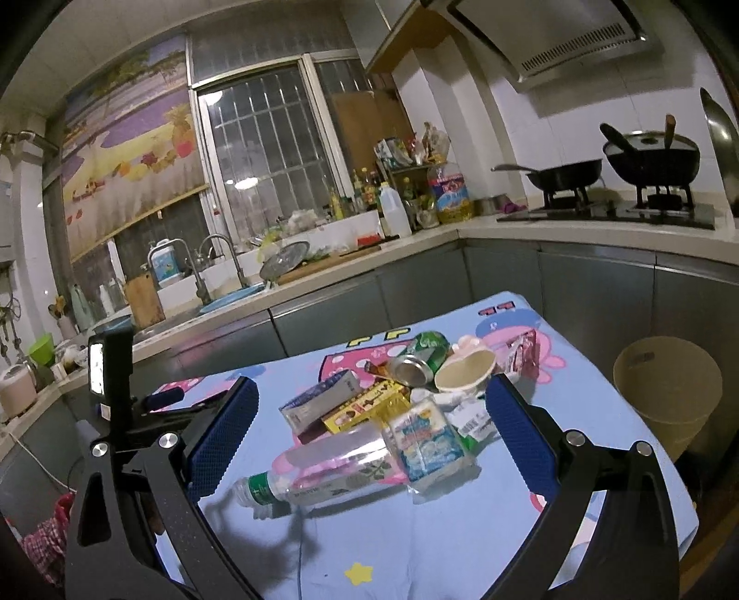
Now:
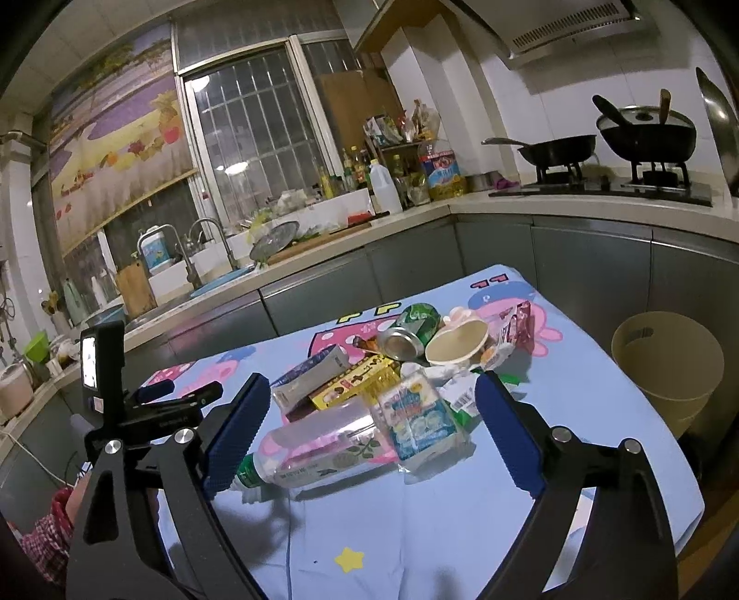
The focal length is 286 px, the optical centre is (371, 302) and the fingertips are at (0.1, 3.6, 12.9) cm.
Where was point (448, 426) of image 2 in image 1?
[456, 451]
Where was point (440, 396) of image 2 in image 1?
[448, 422]
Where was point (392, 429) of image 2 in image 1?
[403, 452]
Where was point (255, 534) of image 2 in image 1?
[267, 548]
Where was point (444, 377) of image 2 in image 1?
[452, 403]
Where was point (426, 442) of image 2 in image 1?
[435, 465]
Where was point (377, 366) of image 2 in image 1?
[388, 391]
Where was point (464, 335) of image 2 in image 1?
[472, 363]
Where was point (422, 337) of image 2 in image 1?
[432, 365]
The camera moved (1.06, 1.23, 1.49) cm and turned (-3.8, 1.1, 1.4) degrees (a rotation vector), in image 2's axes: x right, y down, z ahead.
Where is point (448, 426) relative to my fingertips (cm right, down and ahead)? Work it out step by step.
In image 1: (456, 451)
Lens distortion: too large to triangulate
Depth by eye: about 24.3 cm
Right of the camera: about 7.2 cm
Down from the camera: about 11.7 cm
Offset = (right, down, depth) - fingertips = (7.2, 11.7, 24.3) - (0.1, 3.6, 12.9) = (7.1, 8.1, 11.4) cm
If I closed now, would that point be between the fingertips? no
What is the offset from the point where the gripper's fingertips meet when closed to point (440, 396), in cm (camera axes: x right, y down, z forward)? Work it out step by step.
In image 1: (448, 422)
Lens distortion: small
With the camera's turn undone = (448, 422) rotated by (3.8, -1.1, -1.4) degrees = (443, 398)
Parallax in x = 443 - 440 = 3 px, too small to triangulate
Depth by eye: about 28.1 cm
Right of the camera: about 7.2 cm
Down from the camera: about 9.9 cm
Offset = (right, down, depth) - fingertips = (7.2, 9.9, 28.1) - (0.1, 3.6, 12.9) = (7.1, 6.3, 15.2) cm
If I closed now, would that point be between the fingertips? no
